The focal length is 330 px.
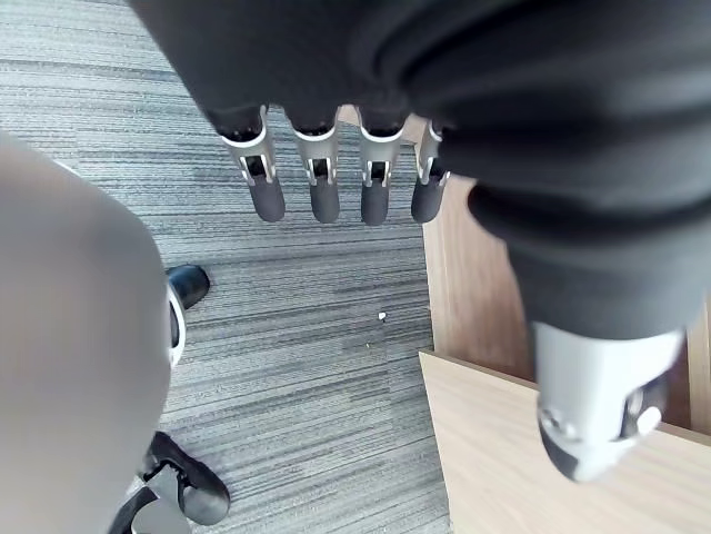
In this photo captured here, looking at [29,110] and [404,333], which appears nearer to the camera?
[29,110]

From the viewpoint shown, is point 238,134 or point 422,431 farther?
point 422,431

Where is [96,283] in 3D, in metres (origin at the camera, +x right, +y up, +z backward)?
(-0.092, -0.002, -0.115)

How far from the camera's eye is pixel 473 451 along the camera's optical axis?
0.624 m

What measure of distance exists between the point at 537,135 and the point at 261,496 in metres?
0.712

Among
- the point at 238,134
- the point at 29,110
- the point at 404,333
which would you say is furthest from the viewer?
the point at 404,333

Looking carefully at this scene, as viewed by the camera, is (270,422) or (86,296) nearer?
(86,296)

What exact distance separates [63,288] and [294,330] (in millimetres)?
528

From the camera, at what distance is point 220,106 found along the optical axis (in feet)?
0.251

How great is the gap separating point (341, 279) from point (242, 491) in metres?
0.408

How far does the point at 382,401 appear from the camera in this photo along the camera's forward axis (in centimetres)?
68.9

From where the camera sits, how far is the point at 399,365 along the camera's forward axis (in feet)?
2.321

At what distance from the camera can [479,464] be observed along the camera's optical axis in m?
0.615

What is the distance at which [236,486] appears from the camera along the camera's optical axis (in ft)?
1.894

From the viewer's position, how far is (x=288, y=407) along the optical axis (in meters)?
0.613

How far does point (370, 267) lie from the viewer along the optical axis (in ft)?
2.254

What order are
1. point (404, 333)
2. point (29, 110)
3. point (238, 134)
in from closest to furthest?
point (238, 134) < point (29, 110) < point (404, 333)

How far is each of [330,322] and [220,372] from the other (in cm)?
20.8

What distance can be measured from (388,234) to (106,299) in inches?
24.15

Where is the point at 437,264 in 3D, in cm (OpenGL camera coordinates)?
(15.3, 2.6, -70.6)

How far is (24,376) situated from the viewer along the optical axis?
0.088m

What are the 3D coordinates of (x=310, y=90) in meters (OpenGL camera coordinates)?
(-0.011, 0.037, -0.067)

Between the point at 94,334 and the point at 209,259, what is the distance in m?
0.492
